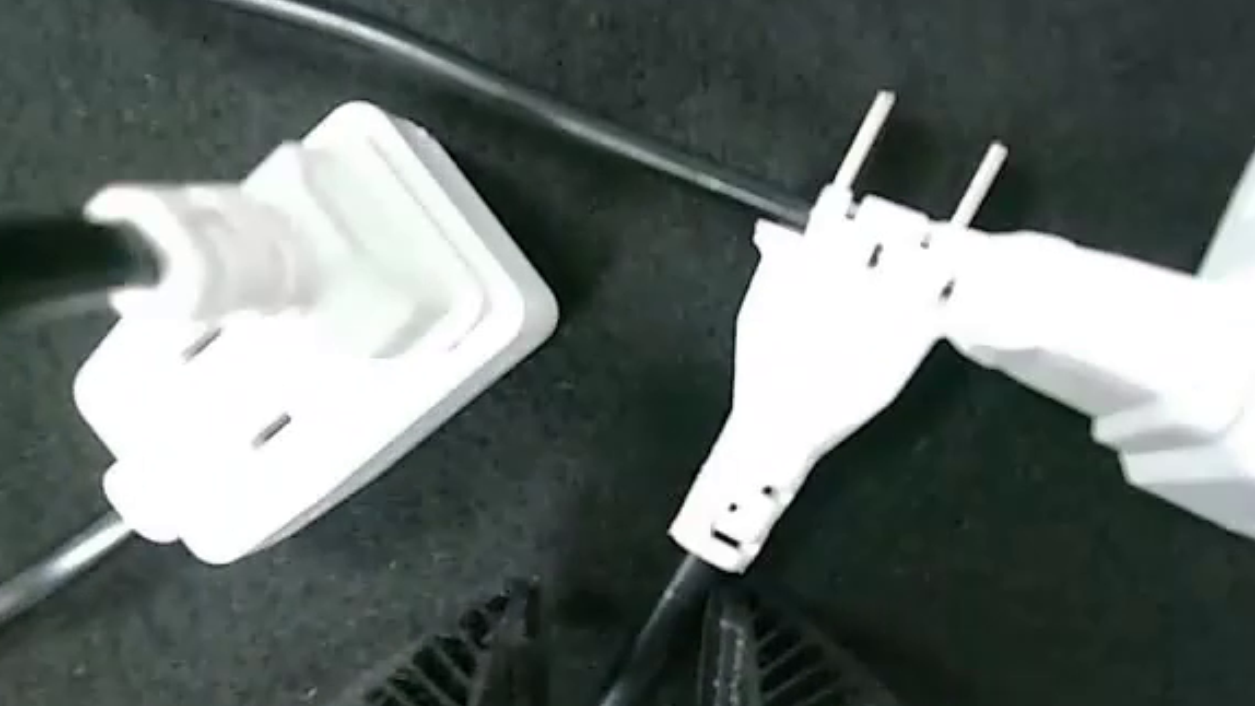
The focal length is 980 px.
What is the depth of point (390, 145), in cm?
10.0
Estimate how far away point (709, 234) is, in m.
0.11
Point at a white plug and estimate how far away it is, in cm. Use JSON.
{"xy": [342, 296], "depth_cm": 9.4}
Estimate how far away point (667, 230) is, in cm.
10.9
